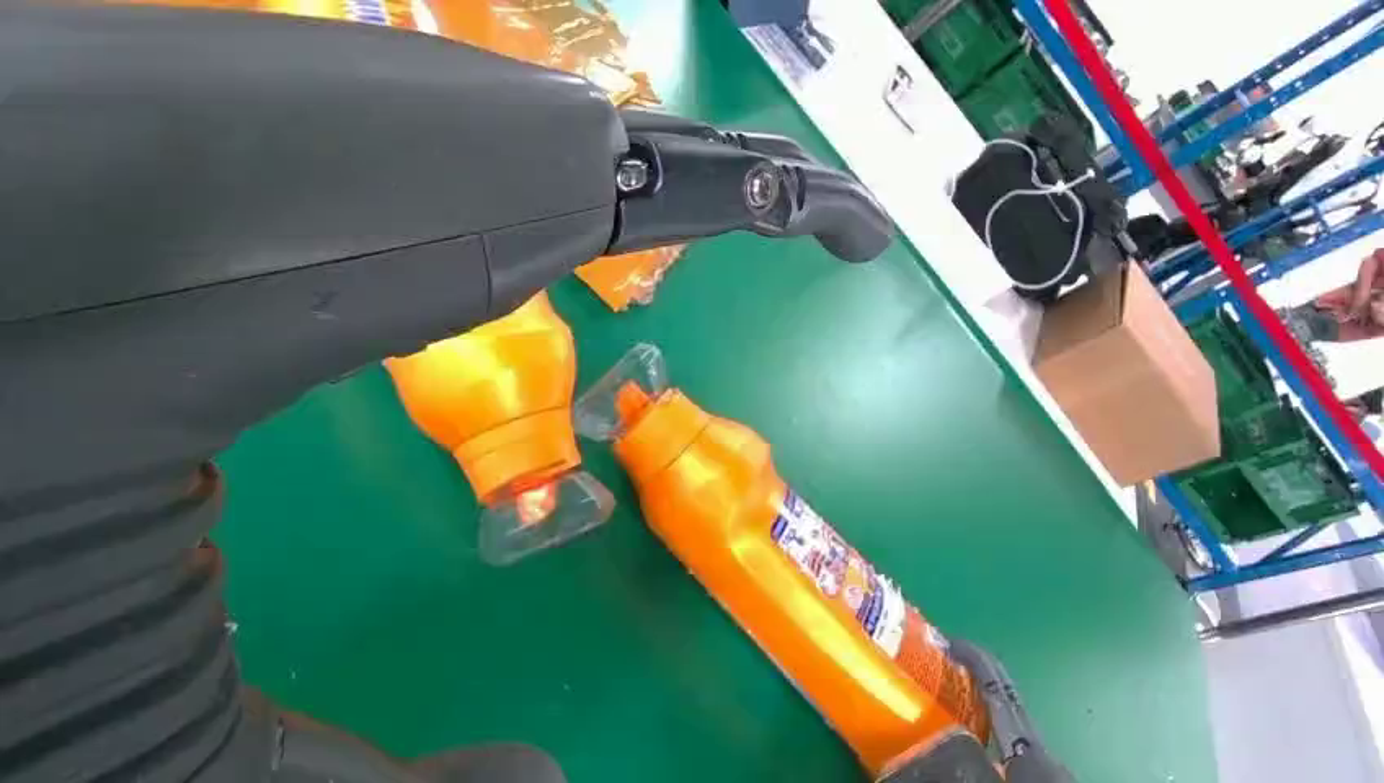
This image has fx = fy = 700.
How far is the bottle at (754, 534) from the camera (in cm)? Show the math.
Physical span: about 25.9 cm
Opposite edges: (609, 373), (939, 741)
Span in the image = sqrt((939 - 609)^2 + (741 - 373)^2) = 494 px
Depth = focal length * physical span / span in the image = 700 * 25.9 / 494 = 36.7 cm
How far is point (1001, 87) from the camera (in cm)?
218.4
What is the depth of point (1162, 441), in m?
0.866
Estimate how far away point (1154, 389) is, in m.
0.840
